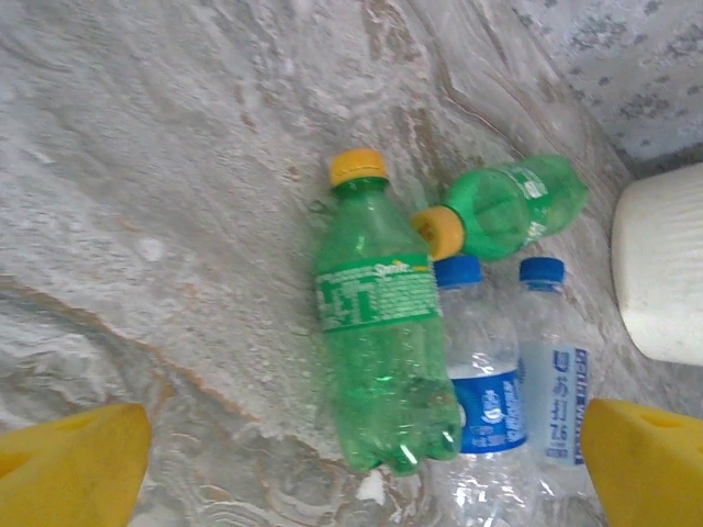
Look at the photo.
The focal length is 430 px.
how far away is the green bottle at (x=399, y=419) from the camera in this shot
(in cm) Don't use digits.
Nineteen centimetres

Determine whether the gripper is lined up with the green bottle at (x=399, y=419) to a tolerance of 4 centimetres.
No

